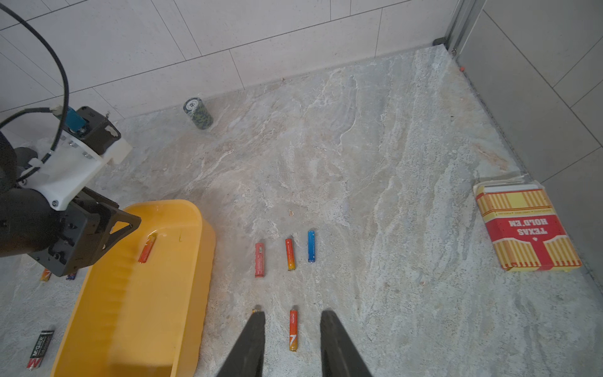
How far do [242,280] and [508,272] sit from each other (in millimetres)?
352

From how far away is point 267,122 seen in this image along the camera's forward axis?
44.4cm

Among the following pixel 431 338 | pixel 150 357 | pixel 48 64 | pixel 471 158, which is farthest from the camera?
pixel 48 64

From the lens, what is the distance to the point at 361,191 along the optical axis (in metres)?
0.343

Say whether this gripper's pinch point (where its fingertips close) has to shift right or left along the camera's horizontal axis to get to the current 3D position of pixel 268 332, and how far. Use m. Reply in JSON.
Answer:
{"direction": "left", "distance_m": 0.032}

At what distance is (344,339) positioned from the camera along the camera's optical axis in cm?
7.5

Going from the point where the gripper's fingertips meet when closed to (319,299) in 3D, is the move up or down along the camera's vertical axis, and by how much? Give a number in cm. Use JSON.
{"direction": "down", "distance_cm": 7.7}

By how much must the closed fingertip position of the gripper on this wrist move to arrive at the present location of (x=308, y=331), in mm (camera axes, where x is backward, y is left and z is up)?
(-184, -21, -111)

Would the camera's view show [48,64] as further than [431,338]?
Yes

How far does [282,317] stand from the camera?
0.957ft

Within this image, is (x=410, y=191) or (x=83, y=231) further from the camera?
(x=410, y=191)

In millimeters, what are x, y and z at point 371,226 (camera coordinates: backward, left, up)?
(-317, -119, -38)

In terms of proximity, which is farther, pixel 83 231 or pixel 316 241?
pixel 316 241

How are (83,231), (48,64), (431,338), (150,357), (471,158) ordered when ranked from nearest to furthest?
(83,231) < (431,338) < (150,357) < (471,158) < (48,64)

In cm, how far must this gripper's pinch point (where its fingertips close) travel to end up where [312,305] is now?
21.5

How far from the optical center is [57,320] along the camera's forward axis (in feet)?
1.163

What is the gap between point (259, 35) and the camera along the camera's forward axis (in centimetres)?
43.4

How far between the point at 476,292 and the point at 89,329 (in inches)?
20.14

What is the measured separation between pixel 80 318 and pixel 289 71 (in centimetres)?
55.0

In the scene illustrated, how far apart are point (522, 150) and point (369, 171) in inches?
10.26

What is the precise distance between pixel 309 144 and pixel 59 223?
349mm

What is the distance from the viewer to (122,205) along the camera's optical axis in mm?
432

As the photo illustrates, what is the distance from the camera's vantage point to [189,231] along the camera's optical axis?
369mm

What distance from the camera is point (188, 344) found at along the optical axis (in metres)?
0.259

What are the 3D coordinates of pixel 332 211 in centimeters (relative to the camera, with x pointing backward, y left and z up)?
(-33.9, -6.4, -1.8)

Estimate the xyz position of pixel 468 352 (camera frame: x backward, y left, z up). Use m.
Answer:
(-0.240, -0.201, -0.162)

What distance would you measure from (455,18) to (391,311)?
539 millimetres
